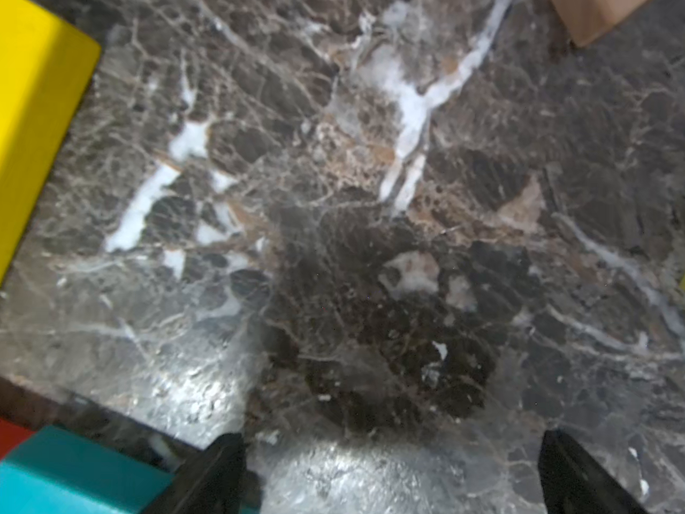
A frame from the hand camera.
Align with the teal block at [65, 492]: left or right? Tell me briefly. To bring the tool in line with the teal block at [65, 492], nudge it left.
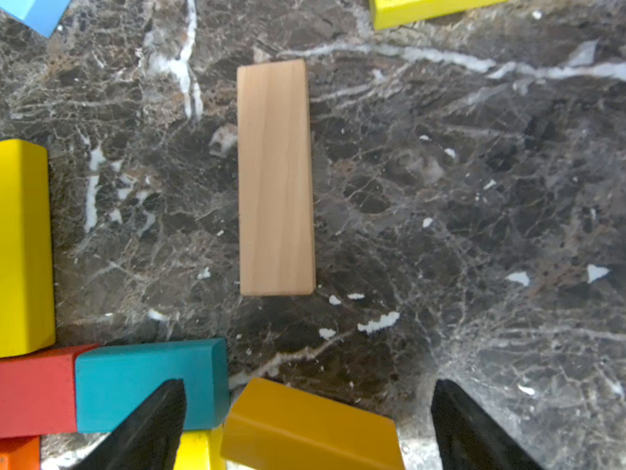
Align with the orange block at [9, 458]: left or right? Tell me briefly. To bring the tool in line with the orange block at [9, 458], nudge it left.
